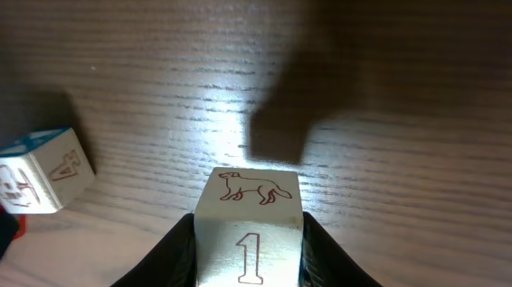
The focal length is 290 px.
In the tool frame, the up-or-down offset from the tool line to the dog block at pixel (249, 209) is 1.4 centimetres up.
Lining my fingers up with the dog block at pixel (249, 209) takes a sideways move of 0.2 centimetres right.
